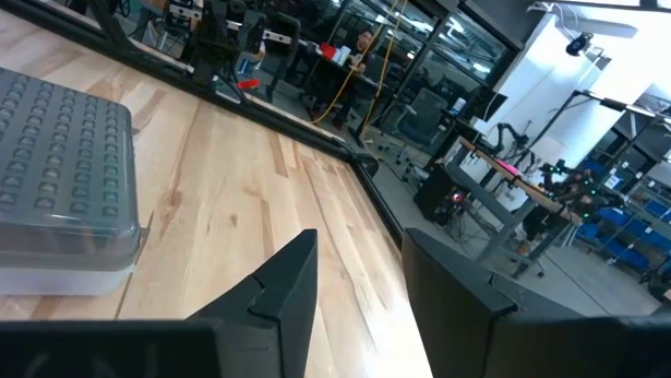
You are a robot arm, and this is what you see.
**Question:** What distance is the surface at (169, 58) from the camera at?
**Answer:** 70 centimeters.

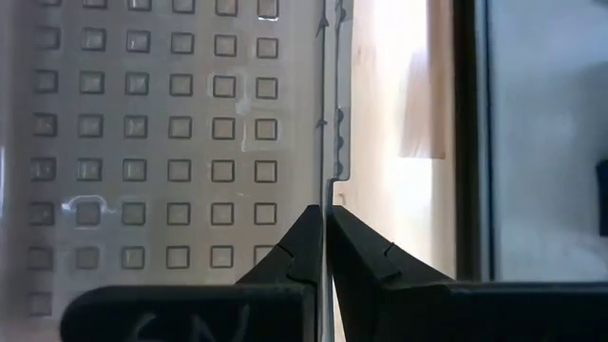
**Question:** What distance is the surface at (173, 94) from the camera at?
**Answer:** 14 centimeters.

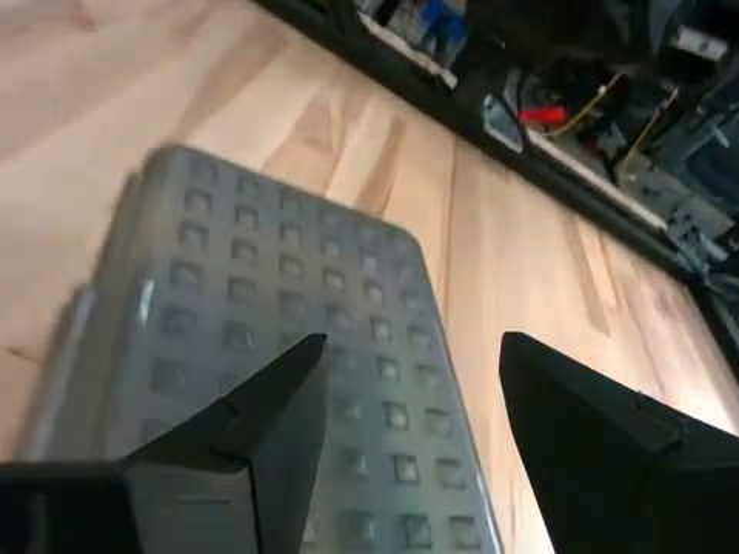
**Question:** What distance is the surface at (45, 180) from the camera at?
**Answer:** 23 centimeters.

